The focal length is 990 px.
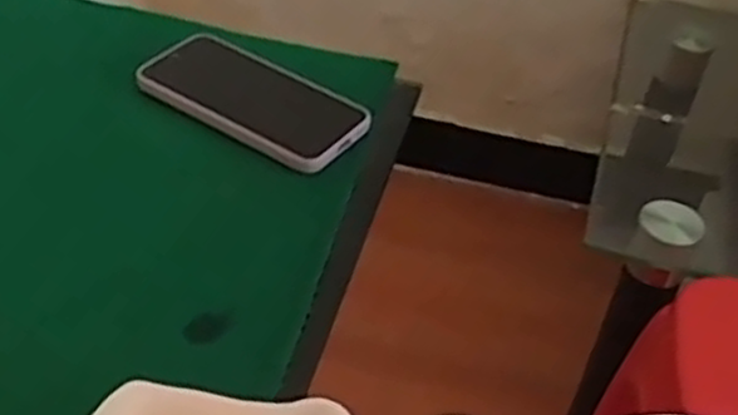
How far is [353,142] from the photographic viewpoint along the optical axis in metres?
0.671

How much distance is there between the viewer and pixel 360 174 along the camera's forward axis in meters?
0.667

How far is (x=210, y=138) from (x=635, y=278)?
0.639 metres

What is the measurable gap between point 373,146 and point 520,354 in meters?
0.999

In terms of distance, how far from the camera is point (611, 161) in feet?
5.555

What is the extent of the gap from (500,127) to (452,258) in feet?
0.797

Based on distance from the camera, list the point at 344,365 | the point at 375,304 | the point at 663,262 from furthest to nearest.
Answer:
1. the point at 375,304
2. the point at 344,365
3. the point at 663,262

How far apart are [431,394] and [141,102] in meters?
0.931

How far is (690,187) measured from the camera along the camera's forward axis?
173.9 centimetres

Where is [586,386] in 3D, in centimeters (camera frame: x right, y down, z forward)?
(27.2, 22.4, 122.0)

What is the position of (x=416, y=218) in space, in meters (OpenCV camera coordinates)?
(0.082, 0.020, 1.735)

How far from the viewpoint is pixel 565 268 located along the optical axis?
1.684 meters

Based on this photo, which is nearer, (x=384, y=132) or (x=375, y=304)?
(x=384, y=132)

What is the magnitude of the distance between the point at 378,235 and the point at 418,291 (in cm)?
11.8

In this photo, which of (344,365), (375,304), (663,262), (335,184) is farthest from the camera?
(375,304)

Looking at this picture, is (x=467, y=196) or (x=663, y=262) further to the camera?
(x=467, y=196)

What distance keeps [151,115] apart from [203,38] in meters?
0.077

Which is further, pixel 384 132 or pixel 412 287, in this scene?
pixel 412 287

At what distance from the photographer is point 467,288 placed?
168.3cm

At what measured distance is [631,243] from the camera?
111.2 centimetres

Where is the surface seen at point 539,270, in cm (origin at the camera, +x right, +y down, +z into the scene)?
(29.4, 10.8, 170.6)

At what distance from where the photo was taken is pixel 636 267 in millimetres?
1127

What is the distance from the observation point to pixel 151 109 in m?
0.695
